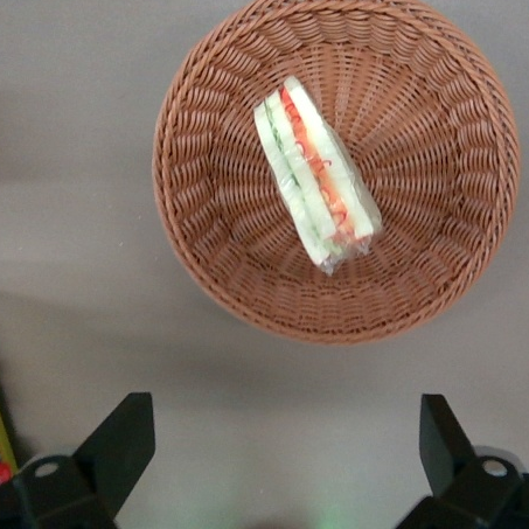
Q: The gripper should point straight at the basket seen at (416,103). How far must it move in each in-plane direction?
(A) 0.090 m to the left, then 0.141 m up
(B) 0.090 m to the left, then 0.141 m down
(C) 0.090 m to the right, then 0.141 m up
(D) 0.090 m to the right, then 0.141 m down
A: C
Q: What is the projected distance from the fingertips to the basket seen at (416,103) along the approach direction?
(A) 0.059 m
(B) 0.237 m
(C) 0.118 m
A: B
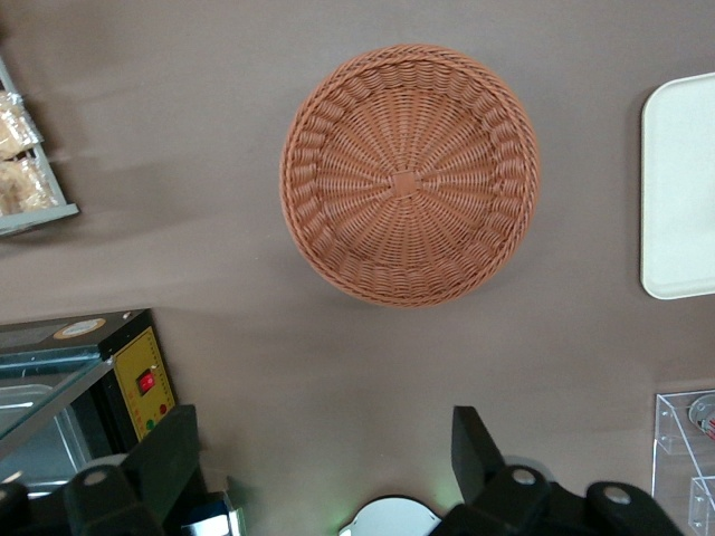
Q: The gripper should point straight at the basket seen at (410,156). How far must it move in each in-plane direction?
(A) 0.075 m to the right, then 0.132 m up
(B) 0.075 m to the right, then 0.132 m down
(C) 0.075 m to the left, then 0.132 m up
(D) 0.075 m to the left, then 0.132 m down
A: A
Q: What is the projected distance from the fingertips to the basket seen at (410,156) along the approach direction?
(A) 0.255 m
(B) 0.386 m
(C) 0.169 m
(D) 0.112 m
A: B
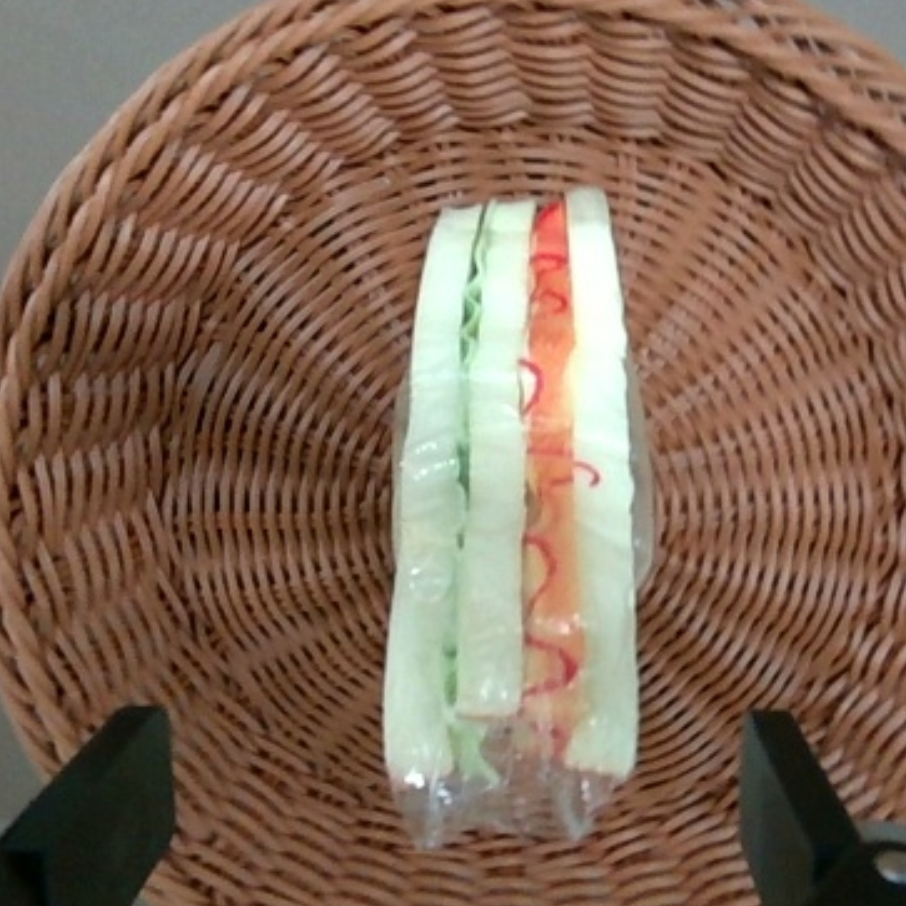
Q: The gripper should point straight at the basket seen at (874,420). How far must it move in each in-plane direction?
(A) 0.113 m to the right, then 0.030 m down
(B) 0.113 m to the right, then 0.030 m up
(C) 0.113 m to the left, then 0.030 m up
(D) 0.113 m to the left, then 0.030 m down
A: B
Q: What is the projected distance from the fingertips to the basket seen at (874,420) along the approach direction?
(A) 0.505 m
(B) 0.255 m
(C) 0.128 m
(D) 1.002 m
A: C
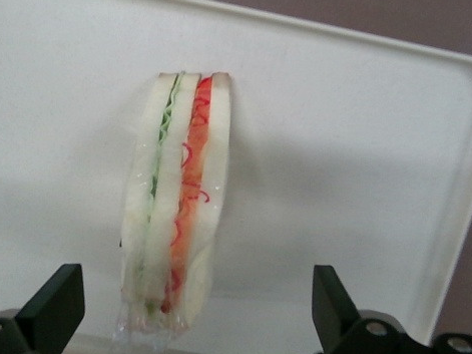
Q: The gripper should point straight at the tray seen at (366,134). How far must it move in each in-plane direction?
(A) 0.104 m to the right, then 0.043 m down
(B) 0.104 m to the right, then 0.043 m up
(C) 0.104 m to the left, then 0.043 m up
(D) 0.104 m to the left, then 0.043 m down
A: B
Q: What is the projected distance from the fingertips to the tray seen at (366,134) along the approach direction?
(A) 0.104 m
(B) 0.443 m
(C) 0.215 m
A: A
